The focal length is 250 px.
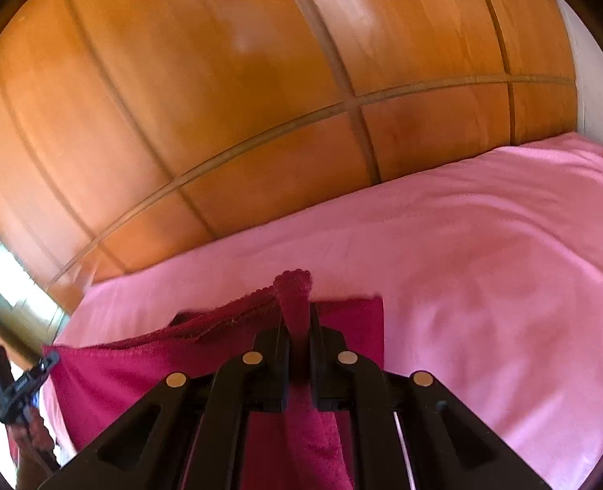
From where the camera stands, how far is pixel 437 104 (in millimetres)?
388

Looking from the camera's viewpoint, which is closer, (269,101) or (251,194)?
(269,101)

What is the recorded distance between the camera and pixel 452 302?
0.22 m

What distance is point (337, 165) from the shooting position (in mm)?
502

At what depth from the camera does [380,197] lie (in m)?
0.43

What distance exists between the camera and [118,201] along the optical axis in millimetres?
493

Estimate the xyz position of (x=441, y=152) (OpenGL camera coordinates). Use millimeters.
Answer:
(323, 215, -473)

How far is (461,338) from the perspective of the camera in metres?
0.19

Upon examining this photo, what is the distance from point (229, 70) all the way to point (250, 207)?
1.031 ft

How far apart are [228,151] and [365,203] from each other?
0.28 m

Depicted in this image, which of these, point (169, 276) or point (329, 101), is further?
point (169, 276)

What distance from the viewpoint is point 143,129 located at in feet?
1.24

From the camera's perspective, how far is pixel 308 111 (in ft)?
1.33

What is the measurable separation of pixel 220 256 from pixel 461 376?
1.587 ft

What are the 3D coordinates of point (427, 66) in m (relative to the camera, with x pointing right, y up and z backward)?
(0.237, 0.336, -0.323)

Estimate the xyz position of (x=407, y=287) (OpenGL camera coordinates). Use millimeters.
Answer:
(121, -47, -260)

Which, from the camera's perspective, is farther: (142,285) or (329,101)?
(142,285)

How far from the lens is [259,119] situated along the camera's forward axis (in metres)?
0.41

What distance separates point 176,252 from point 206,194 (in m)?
0.24

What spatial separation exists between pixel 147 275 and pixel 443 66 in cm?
87.4

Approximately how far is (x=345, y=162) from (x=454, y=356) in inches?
16.70
